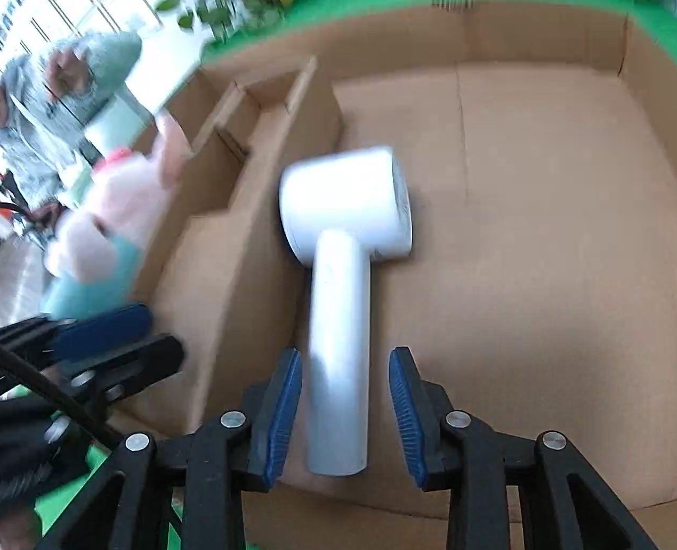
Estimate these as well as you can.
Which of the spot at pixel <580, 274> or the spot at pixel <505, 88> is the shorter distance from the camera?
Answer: The spot at pixel <580, 274>
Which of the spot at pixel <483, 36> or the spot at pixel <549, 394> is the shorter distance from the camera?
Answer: The spot at pixel <549, 394>
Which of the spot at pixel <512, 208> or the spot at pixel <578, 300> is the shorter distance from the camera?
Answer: The spot at pixel <578, 300>
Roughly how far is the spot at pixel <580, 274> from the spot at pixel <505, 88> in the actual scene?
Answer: 0.187 meters
